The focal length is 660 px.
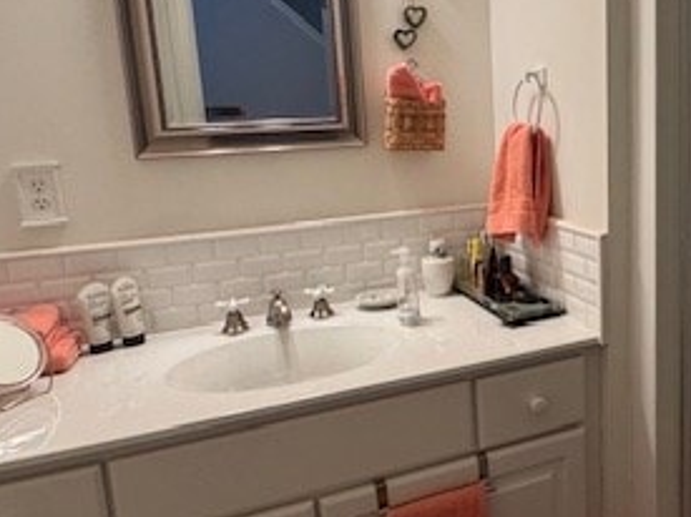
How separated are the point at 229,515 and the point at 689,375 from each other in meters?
0.96

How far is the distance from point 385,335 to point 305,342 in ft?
0.67

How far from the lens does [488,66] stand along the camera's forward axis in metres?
1.77

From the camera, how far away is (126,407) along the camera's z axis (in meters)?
1.33

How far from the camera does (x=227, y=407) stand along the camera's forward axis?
1.27 m

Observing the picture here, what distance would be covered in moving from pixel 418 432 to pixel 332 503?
205 mm

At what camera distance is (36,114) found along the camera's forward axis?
162 cm

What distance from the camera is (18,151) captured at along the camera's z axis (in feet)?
5.32

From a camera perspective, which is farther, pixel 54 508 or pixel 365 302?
pixel 365 302

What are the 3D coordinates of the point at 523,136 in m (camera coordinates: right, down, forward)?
(0.44, -0.30, 1.52)

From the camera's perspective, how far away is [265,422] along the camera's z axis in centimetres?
128

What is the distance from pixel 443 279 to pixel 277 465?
2.24 ft

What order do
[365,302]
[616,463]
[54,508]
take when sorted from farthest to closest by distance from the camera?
[365,302] → [616,463] → [54,508]

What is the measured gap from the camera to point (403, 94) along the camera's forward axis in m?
1.68

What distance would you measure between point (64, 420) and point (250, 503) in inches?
13.8

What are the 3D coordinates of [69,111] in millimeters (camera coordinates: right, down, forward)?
(-576, -331, 1629)

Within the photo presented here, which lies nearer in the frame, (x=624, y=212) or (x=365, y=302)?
(x=624, y=212)

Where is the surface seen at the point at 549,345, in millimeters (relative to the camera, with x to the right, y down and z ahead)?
(445, 186, 1368)

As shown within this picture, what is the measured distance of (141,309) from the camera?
168cm

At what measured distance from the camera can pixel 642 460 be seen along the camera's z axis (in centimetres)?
141

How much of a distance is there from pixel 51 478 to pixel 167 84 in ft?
2.84

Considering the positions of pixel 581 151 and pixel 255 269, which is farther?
pixel 255 269

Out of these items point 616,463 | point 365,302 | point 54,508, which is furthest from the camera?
point 365,302
